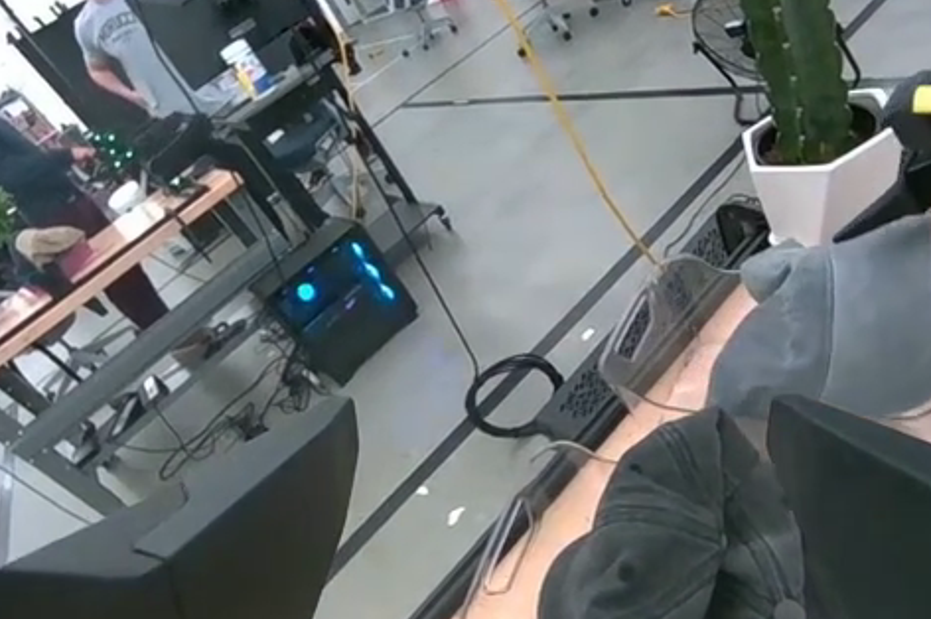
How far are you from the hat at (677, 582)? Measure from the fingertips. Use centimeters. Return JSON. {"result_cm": 29.8}
